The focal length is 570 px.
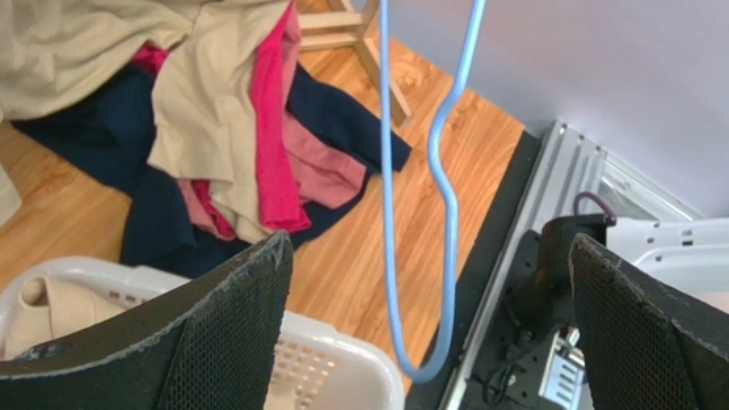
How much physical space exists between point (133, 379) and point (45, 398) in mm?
17

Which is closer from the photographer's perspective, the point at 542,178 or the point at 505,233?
the point at 505,233

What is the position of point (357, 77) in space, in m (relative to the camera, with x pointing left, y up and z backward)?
(0.007, 0.158, -0.702)

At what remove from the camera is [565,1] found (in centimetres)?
65.7

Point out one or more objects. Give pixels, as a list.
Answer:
- hanger [462, 80]

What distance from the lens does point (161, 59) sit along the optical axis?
0.536 m

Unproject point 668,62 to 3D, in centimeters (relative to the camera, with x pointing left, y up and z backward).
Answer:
(-37.4, 17.6, -64.9)

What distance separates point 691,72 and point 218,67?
547 mm

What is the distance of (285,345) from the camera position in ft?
1.386

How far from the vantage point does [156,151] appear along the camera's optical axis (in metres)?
0.491

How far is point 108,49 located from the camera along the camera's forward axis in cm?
49.8

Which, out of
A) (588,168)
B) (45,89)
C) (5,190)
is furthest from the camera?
(588,168)

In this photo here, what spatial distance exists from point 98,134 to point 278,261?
44.7 centimetres

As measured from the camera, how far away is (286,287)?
15.1 centimetres

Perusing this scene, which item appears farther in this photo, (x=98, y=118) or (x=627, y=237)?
(x=98, y=118)

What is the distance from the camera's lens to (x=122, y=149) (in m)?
0.526

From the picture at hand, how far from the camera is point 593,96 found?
2.418 ft

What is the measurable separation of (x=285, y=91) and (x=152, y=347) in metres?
0.541
